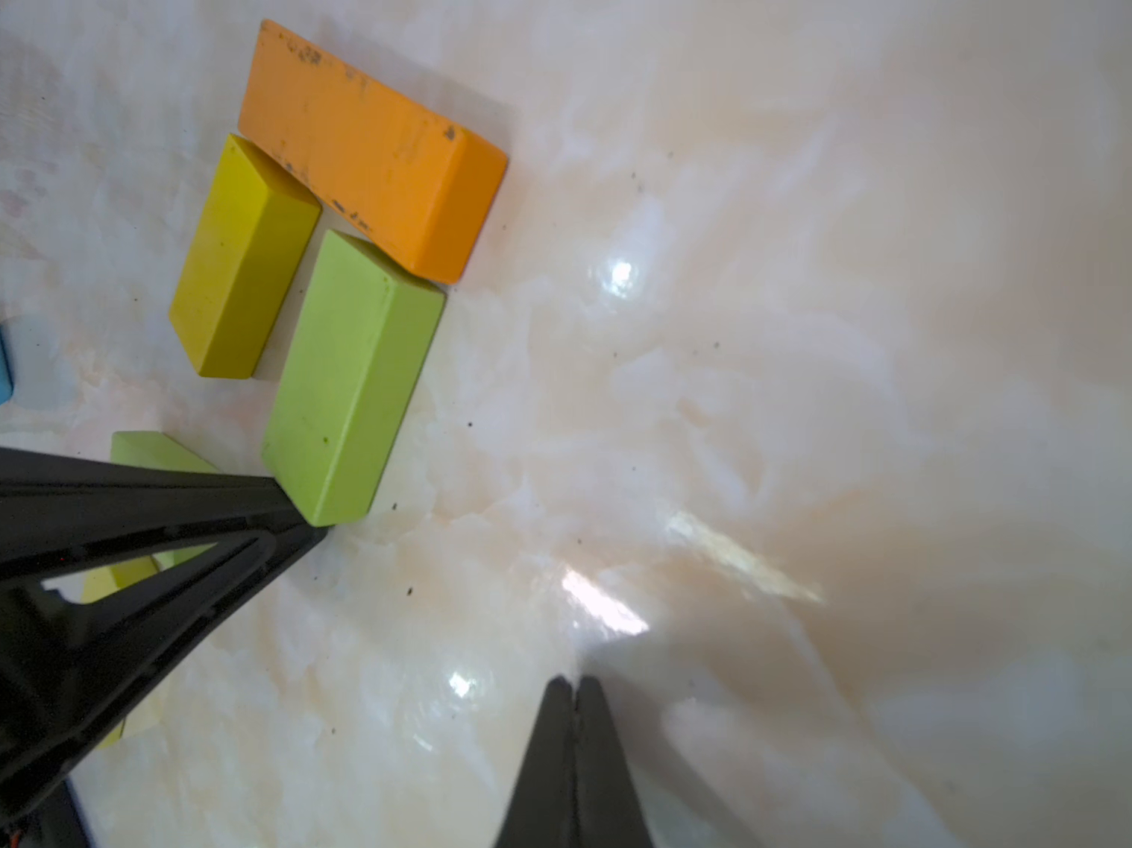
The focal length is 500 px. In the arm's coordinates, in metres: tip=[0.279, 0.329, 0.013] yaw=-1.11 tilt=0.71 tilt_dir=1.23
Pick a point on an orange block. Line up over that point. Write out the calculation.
Orange block: pixel (400, 169)
Spot straight below the gripper: (594, 710)
Offset right in the picture ≈ -0.036 m
Offset up in the picture ≈ 0.101 m
Picture right, in the arm's axes = (cos(yaw), sin(yaw)) = (cos(-1.11), sin(-1.11)) = (0.445, -0.896)
Picture up, in the arm's axes = (-sin(yaw), cos(yaw)) = (0.896, 0.445)
Move = offset right · picture right + offset up · picture up = -0.036 · (0.445, -0.896) + 0.101 · (0.896, 0.445) = (0.074, 0.077) m
New position = tip + move = (0.279, 0.329) + (0.074, 0.077) = (0.353, 0.406) m
Distance to move = √(0.074² + 0.077²) = 0.107 m
Lined up already (within 0.02 m)? 0.107 ≥ 0.02, so no
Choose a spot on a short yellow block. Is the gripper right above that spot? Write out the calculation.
Short yellow block: pixel (262, 209)
Spot straight below the gripper: (594, 710)
Offset right in the picture ≈ -0.090 m
Offset up in the picture ≈ 0.105 m
Picture right, in the arm's axes = (cos(yaw), sin(yaw)) = (cos(-1.11), sin(-1.11)) = (0.445, -0.896)
Picture up, in the arm's axes = (-sin(yaw), cos(yaw)) = (0.896, 0.445)
Move = offset right · picture right + offset up · picture up = -0.090 · (0.445, -0.896) + 0.105 · (0.896, 0.445) = (0.054, 0.127) m
New position = tip + move = (0.279, 0.329) + (0.054, 0.127) = (0.333, 0.456) m
Distance to move = √(0.054² + 0.127²) = 0.138 m
Lined up (within 0.02 m)? 0.138 ≥ 0.02, so no
